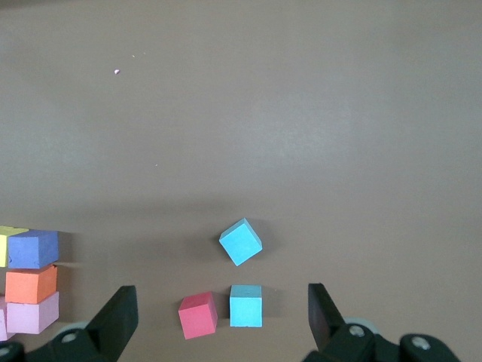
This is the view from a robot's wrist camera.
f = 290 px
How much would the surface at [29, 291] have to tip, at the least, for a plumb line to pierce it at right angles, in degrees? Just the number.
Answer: 0
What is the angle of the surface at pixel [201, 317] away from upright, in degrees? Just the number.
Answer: 88
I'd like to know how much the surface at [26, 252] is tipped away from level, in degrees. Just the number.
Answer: 2
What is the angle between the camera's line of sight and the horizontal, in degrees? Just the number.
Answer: 86
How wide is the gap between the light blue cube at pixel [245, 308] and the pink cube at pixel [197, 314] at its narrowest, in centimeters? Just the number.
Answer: 2.5
